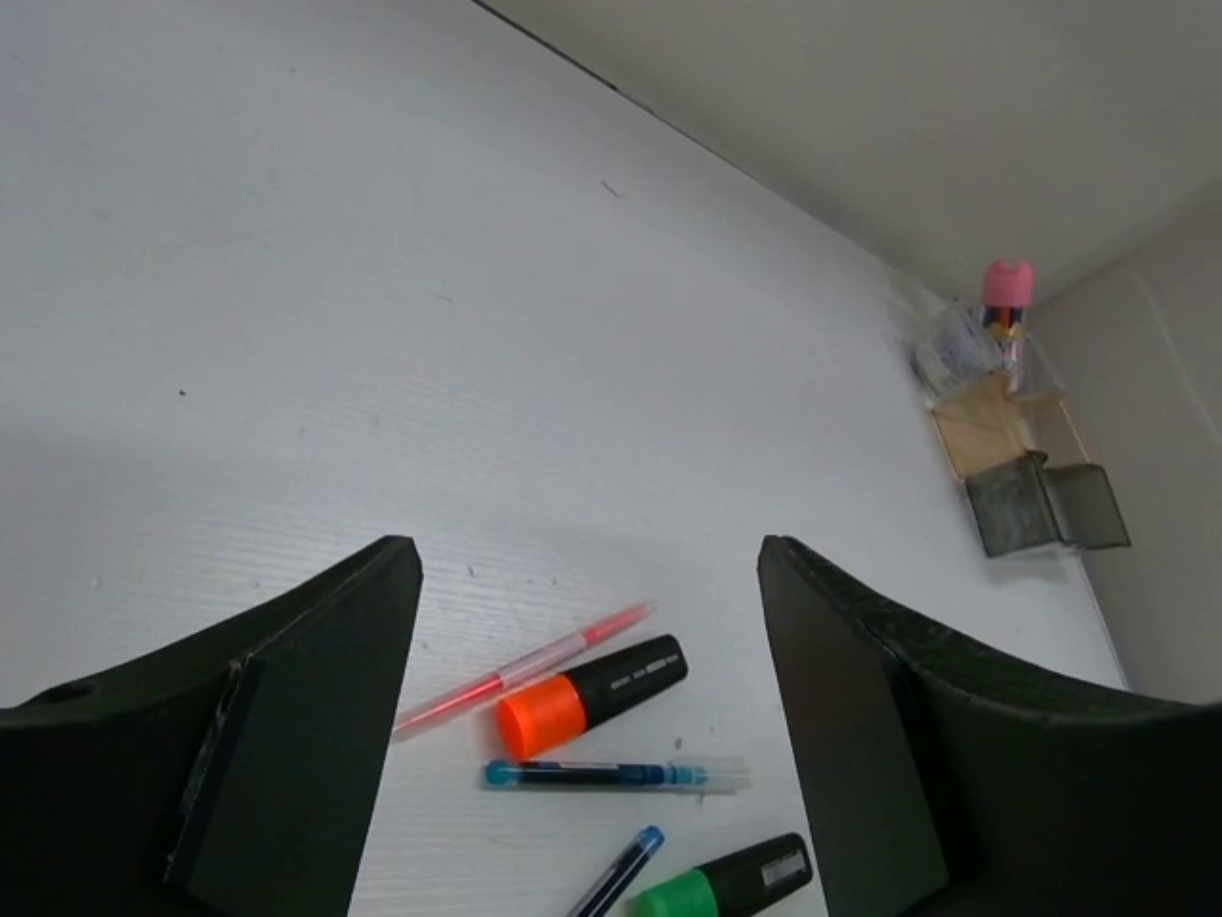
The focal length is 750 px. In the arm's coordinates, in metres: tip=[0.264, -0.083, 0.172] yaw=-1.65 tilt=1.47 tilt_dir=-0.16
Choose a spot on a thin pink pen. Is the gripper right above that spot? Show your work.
Thin pink pen: at (548, 658)
Where the gripper would land: (327, 718)
Gap right in the picture ≈ 0.087 m
Gap up in the picture ≈ 0.036 m
Picture right, in the arm's axes = (cos(yaw), sin(yaw)) = (cos(-1.65), sin(-1.65)) = (-0.079, -0.997)
Picture up, in the arm's axes = (-sin(yaw), cos(yaw)) = (0.997, -0.079)
Move = gap right × picture right + gap up × picture up = 0.087 × (-0.079, -0.997) + 0.036 × (0.997, -0.079) = (0.029, -0.090) m
New position = tip + move = (0.264, -0.083) + (0.029, -0.090) = (0.293, -0.173) m
Length of the move = √(0.029² + (-0.090)²) = 0.095 m
Lined up (within 0.02 m)? 0.095 ≥ 0.02, so no
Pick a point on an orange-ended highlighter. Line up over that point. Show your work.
Orange-ended highlighter: at (541, 717)
Where the gripper would land: (327, 718)
Gap right in the picture ≈ 0.079 m
Gap up in the picture ≈ 0.008 m
Picture right, in the arm's axes = (cos(yaw), sin(yaw)) = (cos(-1.65), sin(-1.65)) = (-0.079, -0.997)
Picture up, in the arm's axes = (-sin(yaw), cos(yaw)) = (0.997, -0.079)
Move = gap right × picture right + gap up × picture up = 0.079 × (-0.079, -0.997) + 0.008 × (0.997, -0.079) = (0.002, -0.079) m
New position = tip + move = (0.264, -0.083) + (0.002, -0.079) = (0.266, -0.162) m
Length of the move = √(0.002² + (-0.079)²) = 0.079 m
Already lined up (within 0.02 m)? 0.079 ≥ 0.02, so no
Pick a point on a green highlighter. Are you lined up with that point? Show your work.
Green highlighter: at (749, 879)
Where the gripper would land: (327, 718)
Gap right in the picture ≈ 0.191 m
Gap up in the picture ≈ -0.047 m
Picture right, in the arm's axes = (cos(yaw), sin(yaw)) = (cos(-1.65), sin(-1.65)) = (-0.079, -0.997)
Picture up, in the arm's axes = (-sin(yaw), cos(yaw)) = (0.997, -0.079)
Move = gap right × picture right + gap up × picture up = 0.191 × (-0.079, -0.997) + (-0.047) × (0.997, -0.079) = (-0.062, -0.187) m
New position = tip + move = (0.264, -0.083) + (-0.062, -0.187) = (0.202, -0.270) m
Length of the move = √((-0.062)² + (-0.187)²) = 0.197 m
Lined up (within 0.02 m)? 0.197 ≥ 0.02, so no
